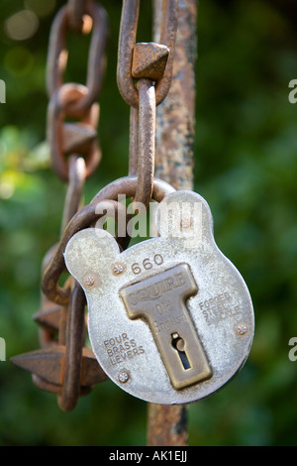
(1) Can the hand, opened 4 centimeters, get around the large padlock near column 165, row 305? Reply YES or NO.
Solution: NO
(2) Looking at this picture, how long is the keyhole?
Solution: That's around 1.5 centimeters.
